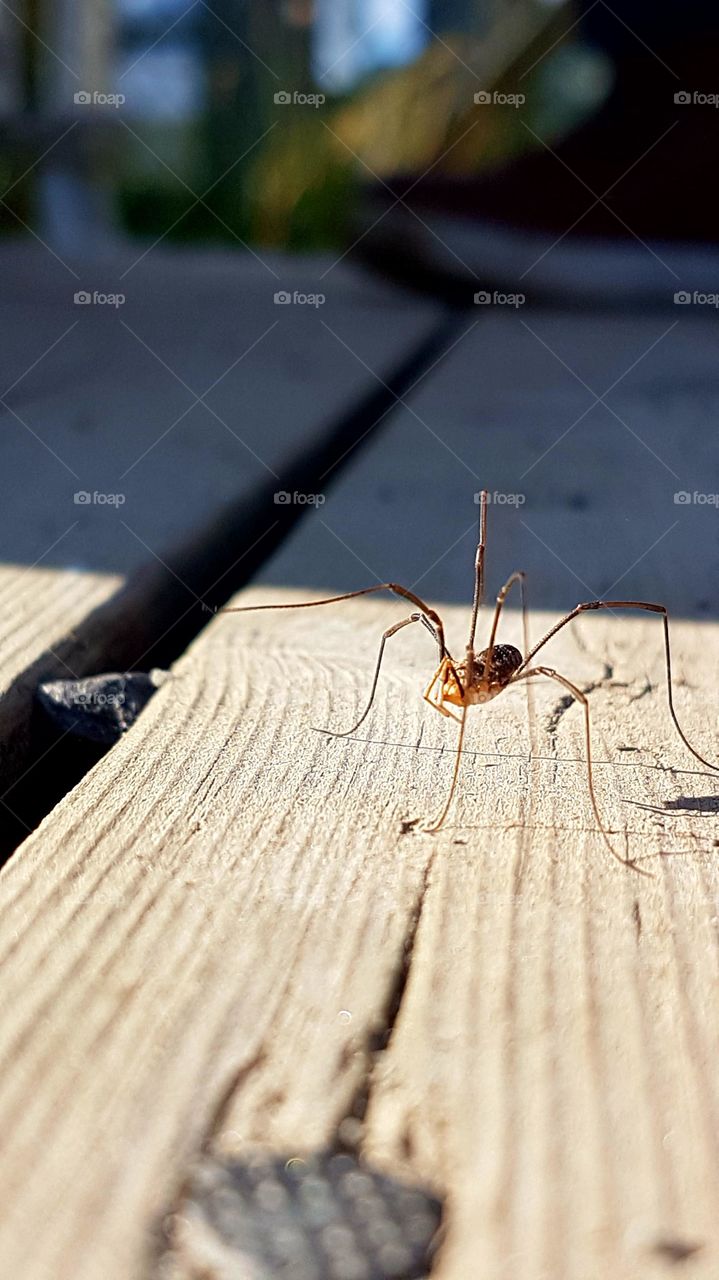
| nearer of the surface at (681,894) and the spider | The surface at (681,894) |
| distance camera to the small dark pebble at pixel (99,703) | 16.9cm |
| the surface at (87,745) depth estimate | 17.2cm |
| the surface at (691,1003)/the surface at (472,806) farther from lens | The surface at (472,806) |
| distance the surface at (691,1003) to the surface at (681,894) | 1.4cm |
